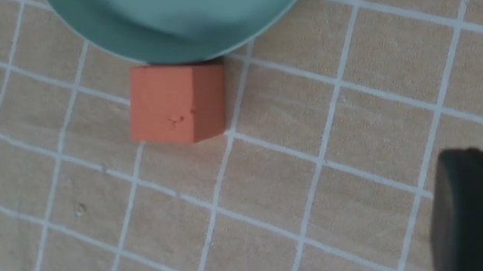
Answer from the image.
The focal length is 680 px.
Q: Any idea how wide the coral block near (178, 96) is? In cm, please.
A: Maybe 4.7cm.
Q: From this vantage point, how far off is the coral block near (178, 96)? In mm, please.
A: Roughly 319mm from the viewpoint.
